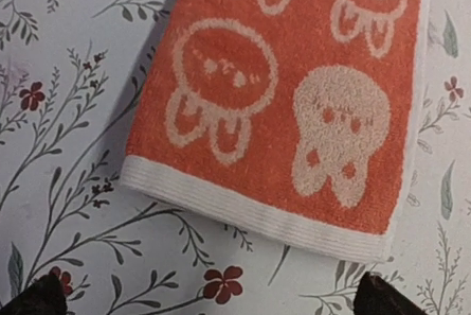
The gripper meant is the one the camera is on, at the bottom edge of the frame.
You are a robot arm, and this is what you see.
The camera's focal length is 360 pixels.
To face the towel located at [274, 127] head-on, the hand should translate 28mm to the right and 16mm up.
The towel located at [274, 127] lies ahead of the gripper tips, along the gripper axis, by 77mm.
